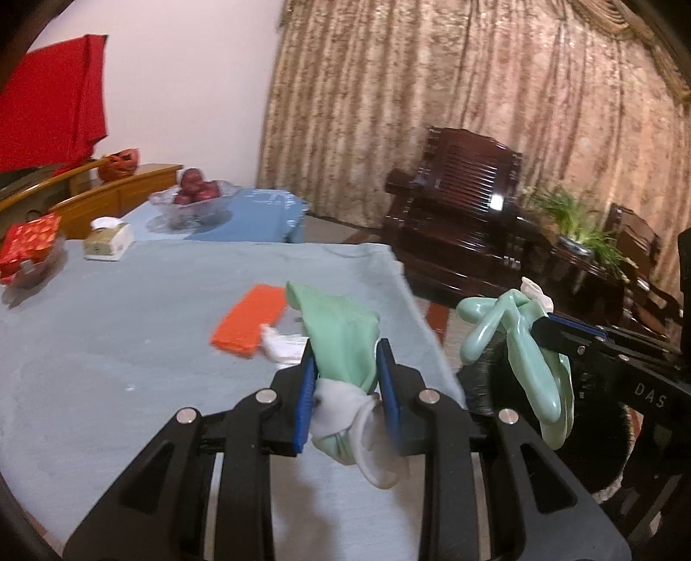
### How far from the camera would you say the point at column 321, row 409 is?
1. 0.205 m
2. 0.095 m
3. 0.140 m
2

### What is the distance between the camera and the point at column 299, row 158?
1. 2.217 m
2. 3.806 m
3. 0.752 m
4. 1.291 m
1

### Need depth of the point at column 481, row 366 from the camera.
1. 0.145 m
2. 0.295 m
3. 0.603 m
2

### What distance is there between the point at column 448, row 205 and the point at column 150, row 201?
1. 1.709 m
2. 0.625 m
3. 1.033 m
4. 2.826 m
1

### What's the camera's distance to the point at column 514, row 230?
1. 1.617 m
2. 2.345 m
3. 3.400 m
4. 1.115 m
4

